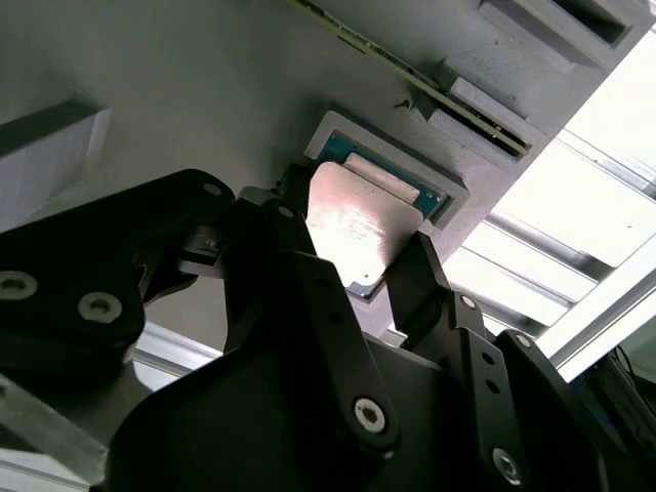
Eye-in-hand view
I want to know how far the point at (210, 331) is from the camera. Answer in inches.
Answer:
7.9
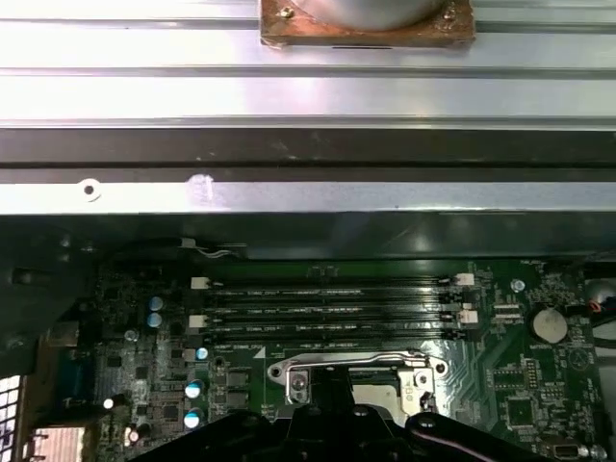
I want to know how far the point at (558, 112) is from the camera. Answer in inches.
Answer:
10.8
